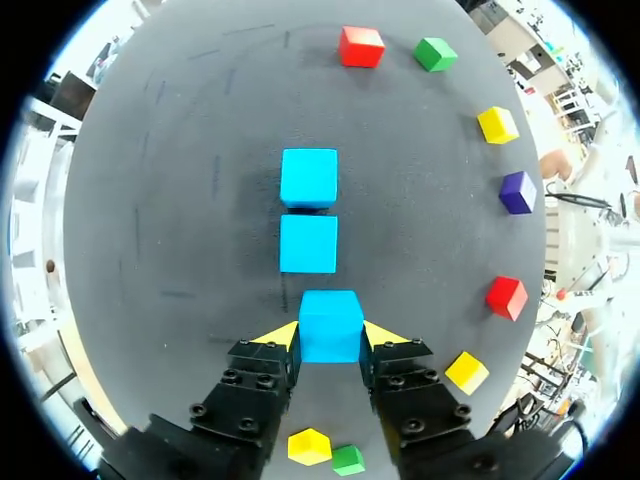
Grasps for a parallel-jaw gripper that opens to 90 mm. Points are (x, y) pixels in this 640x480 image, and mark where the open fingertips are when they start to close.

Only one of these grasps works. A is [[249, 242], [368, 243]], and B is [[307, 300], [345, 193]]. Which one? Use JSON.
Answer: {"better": "A", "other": "blocked"}

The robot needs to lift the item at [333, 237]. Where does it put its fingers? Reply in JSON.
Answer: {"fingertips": [[267, 241], [349, 243]]}

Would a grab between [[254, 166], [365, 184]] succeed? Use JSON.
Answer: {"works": true}

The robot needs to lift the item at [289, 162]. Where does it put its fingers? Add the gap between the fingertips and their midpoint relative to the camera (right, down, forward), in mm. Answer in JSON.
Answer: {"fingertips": [[269, 185], [347, 186]], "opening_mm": 50, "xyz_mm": [-13, -38, 130]}

